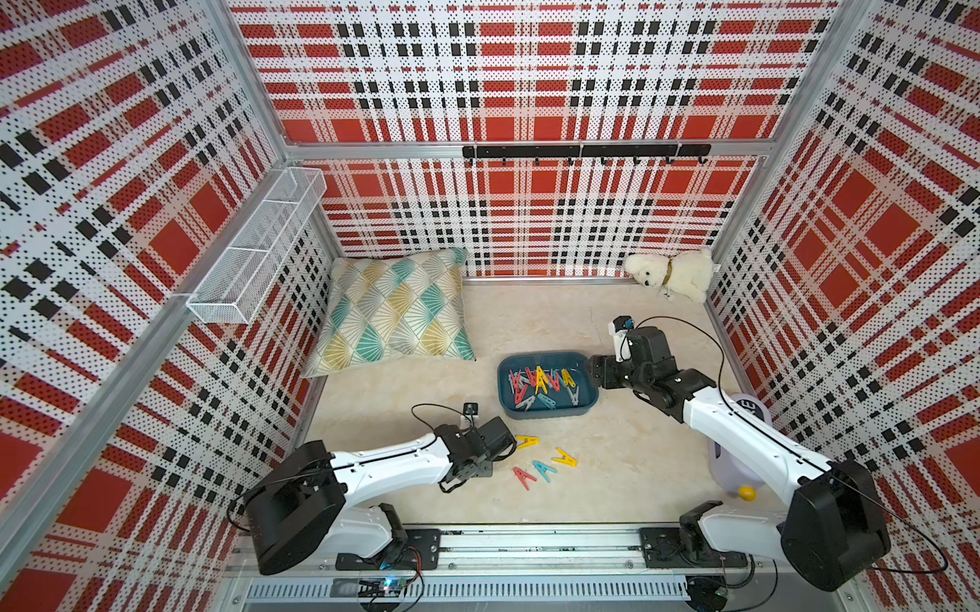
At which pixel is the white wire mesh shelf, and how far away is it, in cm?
(234, 288), 70.4 cm
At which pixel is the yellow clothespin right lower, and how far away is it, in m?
(567, 459), 0.860 m
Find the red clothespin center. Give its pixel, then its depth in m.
(522, 477), 0.845 m
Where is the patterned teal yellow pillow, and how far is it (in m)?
(411, 306), 0.952 m
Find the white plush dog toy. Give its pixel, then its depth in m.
(688, 275), 1.160 m
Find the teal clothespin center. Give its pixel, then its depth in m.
(542, 468), 0.851 m
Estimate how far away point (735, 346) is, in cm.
112.8
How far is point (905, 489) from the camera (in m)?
0.643
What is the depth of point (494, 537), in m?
0.773
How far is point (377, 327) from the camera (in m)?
0.924
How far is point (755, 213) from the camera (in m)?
1.027
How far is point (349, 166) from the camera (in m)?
0.963
